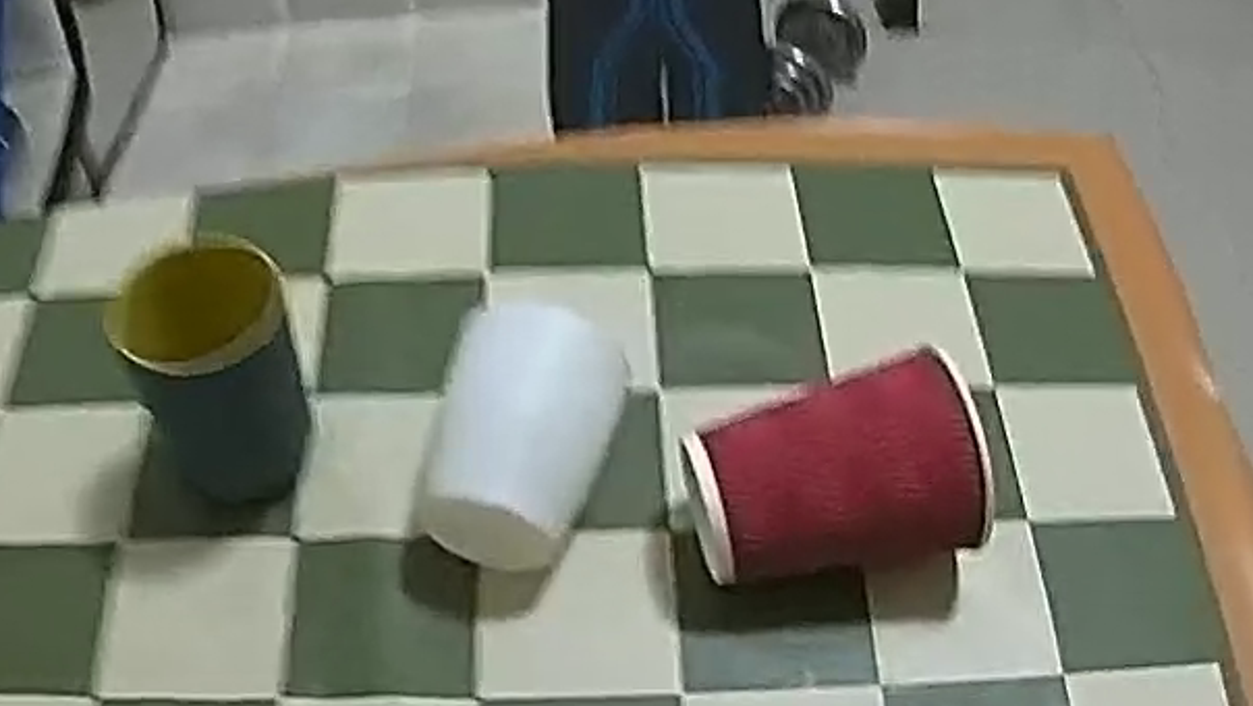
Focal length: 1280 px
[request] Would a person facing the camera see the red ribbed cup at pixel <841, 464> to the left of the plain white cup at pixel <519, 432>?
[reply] Yes
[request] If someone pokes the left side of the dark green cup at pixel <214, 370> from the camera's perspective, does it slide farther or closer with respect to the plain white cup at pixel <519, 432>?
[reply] Closer
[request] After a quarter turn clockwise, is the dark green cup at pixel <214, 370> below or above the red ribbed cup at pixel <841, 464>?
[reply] Above
